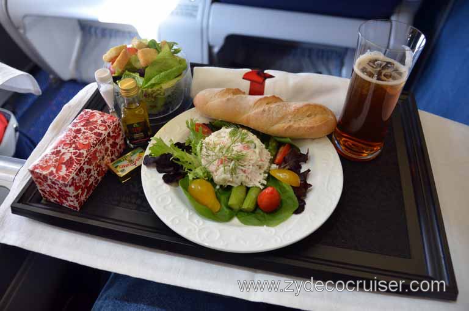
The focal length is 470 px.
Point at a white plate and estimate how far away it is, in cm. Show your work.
Position in the image: (233, 229)
Endpoints: (149, 201), (338, 200)
Apparent size = √((338 - 149)² + (201 - 200)²) = 189 px
True size ≈ 17.8 cm
Depth = focal length · true size / apparent size = 470 · 17.8 / 189 = 44.3 cm
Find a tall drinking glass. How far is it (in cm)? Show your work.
Position in the image: (376, 85)
Endpoints: (350, 159), (398, 22)
Apparent size = √((398 - 350)² + (159 - 22)²) = 145 px
True size ≈ 15.0 cm
Depth = focal length · true size / apparent size = 470 · 15.0 / 145 = 48.6 cm
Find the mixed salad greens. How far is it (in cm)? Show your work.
Position in the image: (234, 173)
Endpoints: (149, 150), (306, 191)
Apparent size = √((306 - 149)² + (191 - 150)²) = 162 px
True size ≈ 16.3 cm
Depth = focal length · true size / apparent size = 470 · 16.3 / 162 = 47.3 cm
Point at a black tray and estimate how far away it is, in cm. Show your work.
Position in the image: (335, 251)
Endpoints: (11, 208), (442, 220)
Apparent size = √((442 - 11)² + (220 - 208)²) = 431 px
True size ≈ 41.7 cm
Depth = focal length · true size / apparent size = 470 · 41.7 / 431 = 45.5 cm
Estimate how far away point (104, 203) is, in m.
0.472
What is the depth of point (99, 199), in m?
0.476
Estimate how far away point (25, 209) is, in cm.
46.1
